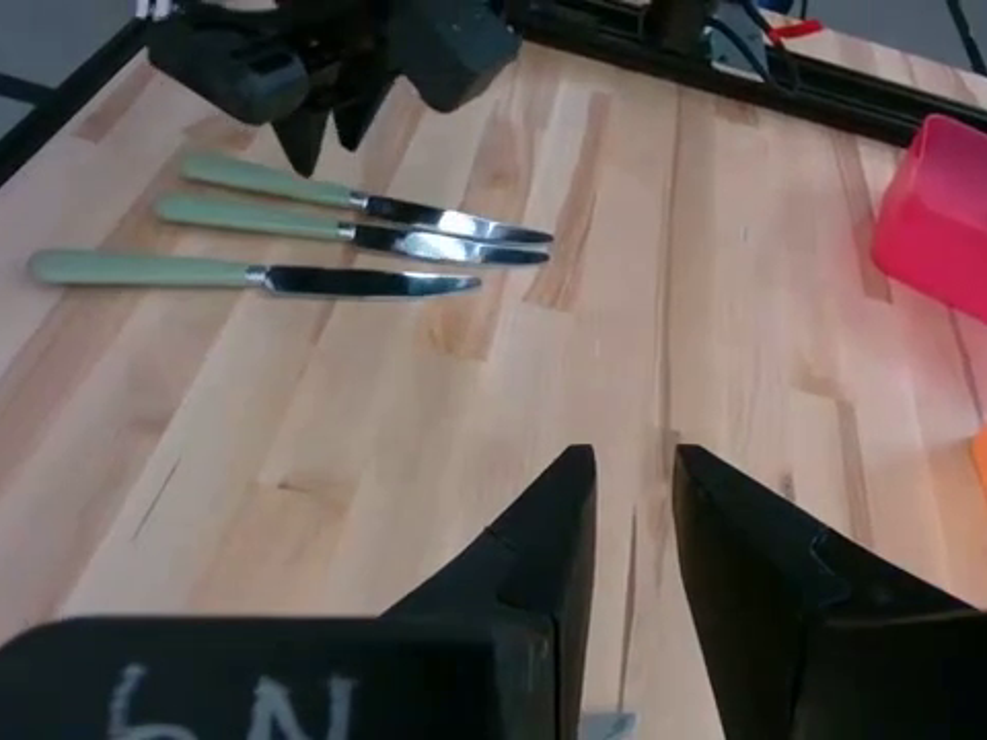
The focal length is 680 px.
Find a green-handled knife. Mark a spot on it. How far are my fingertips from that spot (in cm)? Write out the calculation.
Where the fingertips would meet: at (649, 484), depth ≈ 10.9 cm
Green-handled knife: at (184, 208), depth ≈ 37.2 cm
Forward = object depth - fingertip depth = 37.2 - 10.9 = 26.3 cm
Right of the fingertips ≈ -23.3 cm
Down from the fingertips ≈ -10.8 cm
Distance = √(forward² + right² + down²) = √(26.3² + (-23.3)² + (-10.8)²) = 36.8 cm
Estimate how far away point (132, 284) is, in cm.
34.1
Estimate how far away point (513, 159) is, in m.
0.466
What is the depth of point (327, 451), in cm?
31.6
